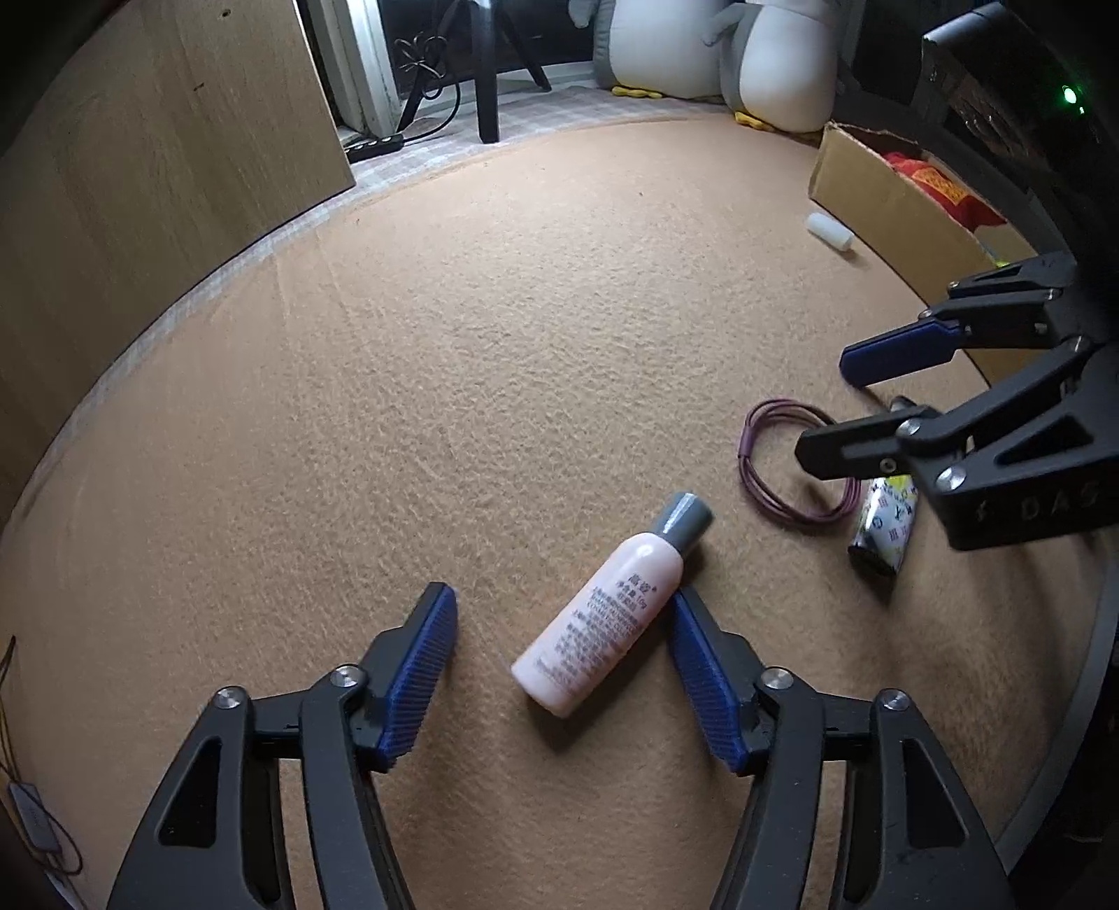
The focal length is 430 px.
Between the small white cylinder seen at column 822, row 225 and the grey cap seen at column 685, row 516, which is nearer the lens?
grey cap
